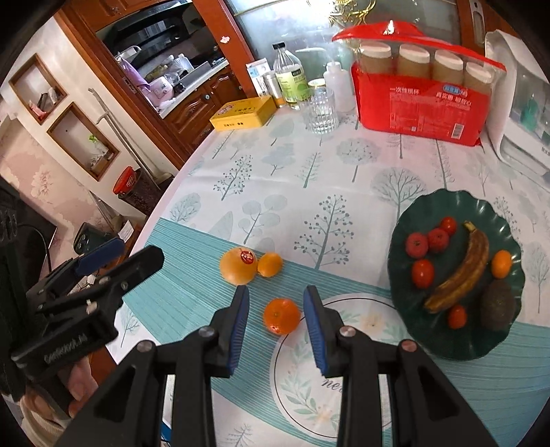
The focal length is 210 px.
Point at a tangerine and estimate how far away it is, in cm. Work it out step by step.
Location: (282, 316)
Edges: (267, 330), (295, 302)
Size in pixels = √((295 - 267)² + (330 - 302)²) = 40 px
True size ≈ 4.8 cm
Distance from the camera = focal length × true size / size in pixels = 210 × 4.8 / 40 = 25.2 cm
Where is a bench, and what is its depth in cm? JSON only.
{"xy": [343, 179], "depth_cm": 33.9}
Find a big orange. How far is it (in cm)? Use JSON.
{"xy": [238, 266], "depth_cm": 27.6}
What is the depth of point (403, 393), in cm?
4.7
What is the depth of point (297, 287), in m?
0.281
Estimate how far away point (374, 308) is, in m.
0.233
